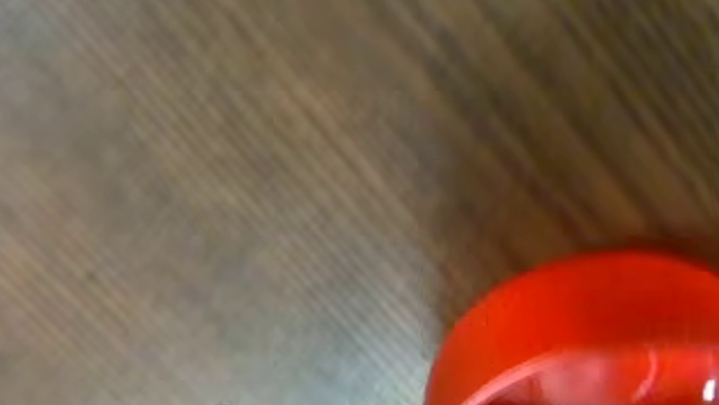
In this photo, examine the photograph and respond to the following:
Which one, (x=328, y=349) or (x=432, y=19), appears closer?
(x=432, y=19)

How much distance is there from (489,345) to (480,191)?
25 millimetres

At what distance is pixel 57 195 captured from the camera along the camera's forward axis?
0.123 metres

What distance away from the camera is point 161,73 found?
0.114 meters

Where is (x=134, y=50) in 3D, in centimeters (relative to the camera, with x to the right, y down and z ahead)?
(-3.4, -2.3, 11.4)

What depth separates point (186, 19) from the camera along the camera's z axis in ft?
0.365

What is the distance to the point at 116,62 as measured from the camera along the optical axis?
115 mm

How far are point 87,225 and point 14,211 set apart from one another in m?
0.012

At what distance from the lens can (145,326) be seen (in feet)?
0.427

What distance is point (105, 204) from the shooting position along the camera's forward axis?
0.123 meters

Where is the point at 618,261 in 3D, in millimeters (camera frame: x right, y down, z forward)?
(42, 9, 115)

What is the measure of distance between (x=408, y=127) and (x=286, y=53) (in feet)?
0.071

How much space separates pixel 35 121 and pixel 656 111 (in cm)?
9.6

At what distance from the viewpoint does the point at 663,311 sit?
0.322ft

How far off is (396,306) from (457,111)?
0.115 ft

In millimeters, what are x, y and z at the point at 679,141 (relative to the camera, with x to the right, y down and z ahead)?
(50, -9, 110)

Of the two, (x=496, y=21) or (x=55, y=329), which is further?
(x=55, y=329)

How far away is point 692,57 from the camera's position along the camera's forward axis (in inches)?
4.16

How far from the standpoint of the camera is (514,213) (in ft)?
0.383
